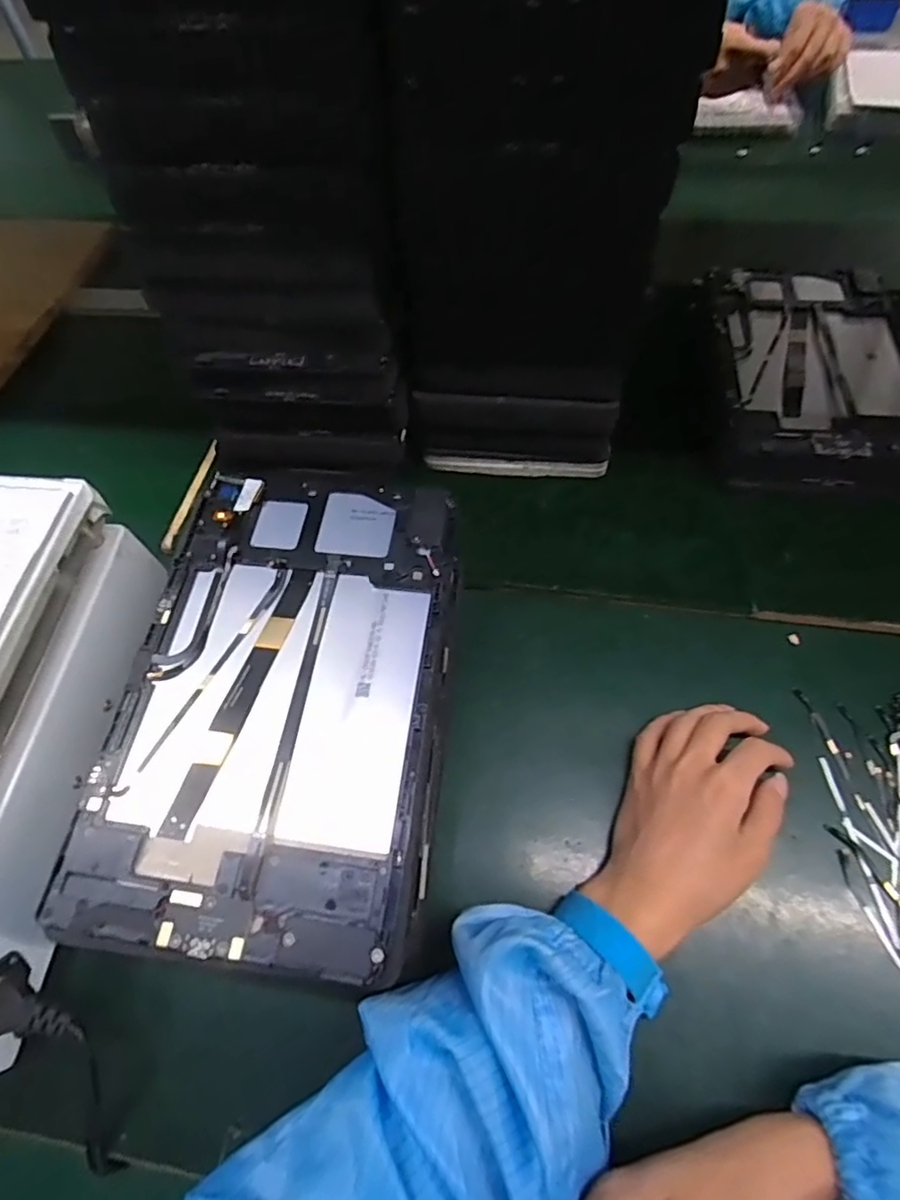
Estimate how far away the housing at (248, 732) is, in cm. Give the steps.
Edge pixels: (294, 476), (223, 963)
Real size ~ 24.4 cm
Size in the image = sqrt((294 - 223)**2 + (963 - 476)**2) = 492 px
Focal length ~ 580 px
Depth = focal length * real size / size in the image = 580 * 24.4 / 492 = 28.8 cm
